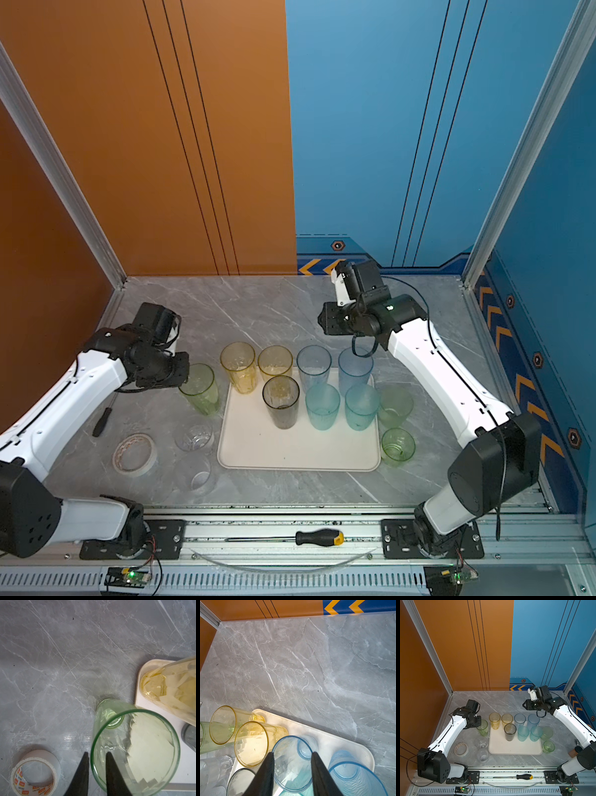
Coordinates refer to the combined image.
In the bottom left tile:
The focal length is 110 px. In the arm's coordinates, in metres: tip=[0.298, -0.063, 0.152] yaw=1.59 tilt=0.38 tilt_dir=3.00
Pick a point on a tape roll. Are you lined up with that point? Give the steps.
Tape roll: pixel (19, 783)
Going straight down, the gripper lands at: (96, 756)
Error right in the picture ≈ -0.152 m
Error up in the picture ≈ -0.131 m
Picture right, in the arm's axes = (cos(yaw), sin(yaw)) = (cos(1.59), sin(1.59)) = (-0.019, 1.000)
Picture up, in the arm's axes = (-sin(yaw), cos(yaw)) = (-1.000, -0.019)
Move = error right * picture right + error up * picture up = -0.152 * (-0.019, 1.000) + (-0.131) * (-1.000, -0.019) = (0.134, -0.150) m
Target = tip + move = (0.298, -0.063) + (0.134, -0.150) = (0.432, -0.213) m
Length of the move = sqrt(0.134^2 + (-0.150)^2) = 0.201 m
Lined up (within 0.02 m)? 0.201 >= 0.02, so no
